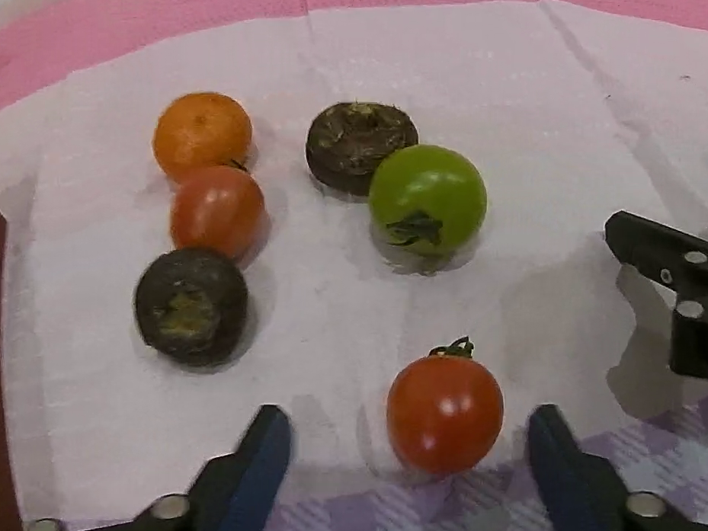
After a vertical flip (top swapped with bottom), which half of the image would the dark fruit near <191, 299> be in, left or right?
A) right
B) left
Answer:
B)
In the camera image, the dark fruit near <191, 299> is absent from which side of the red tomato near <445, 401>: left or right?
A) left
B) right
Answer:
B)
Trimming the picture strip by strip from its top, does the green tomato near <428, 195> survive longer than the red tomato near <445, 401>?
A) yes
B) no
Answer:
B)
